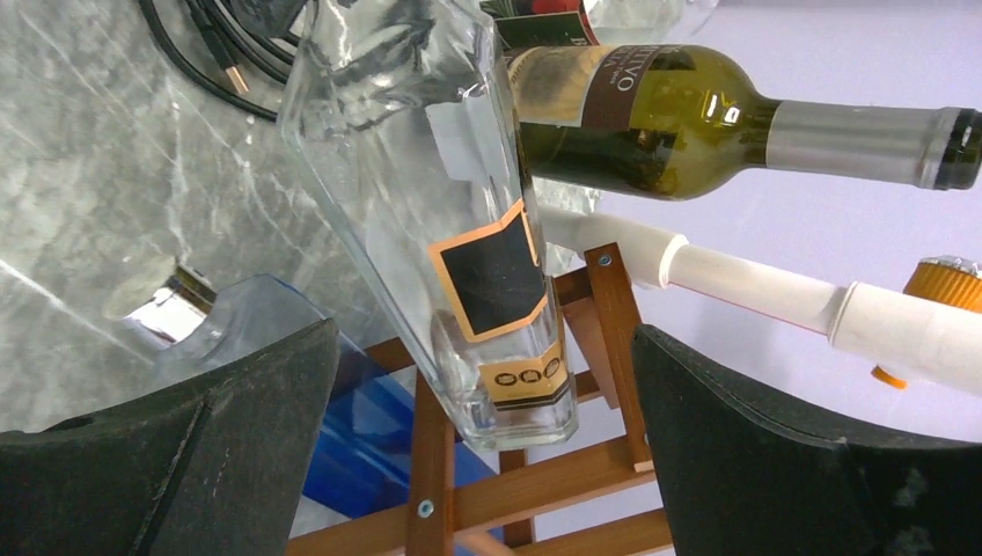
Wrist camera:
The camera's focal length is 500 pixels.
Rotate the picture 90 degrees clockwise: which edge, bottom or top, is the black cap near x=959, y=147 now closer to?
bottom
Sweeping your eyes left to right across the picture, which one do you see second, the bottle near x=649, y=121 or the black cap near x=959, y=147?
the black cap
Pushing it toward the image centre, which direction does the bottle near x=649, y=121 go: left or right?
left
